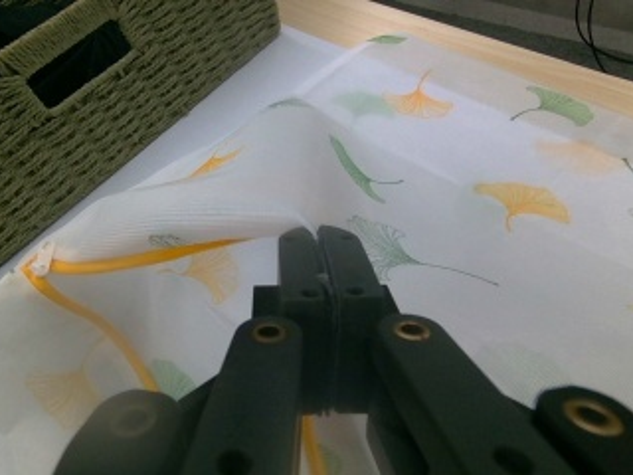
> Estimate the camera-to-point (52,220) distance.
0.324 meters
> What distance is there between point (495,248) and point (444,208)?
0.041 meters
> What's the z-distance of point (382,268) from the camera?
0.279 meters
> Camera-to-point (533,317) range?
0.252 meters
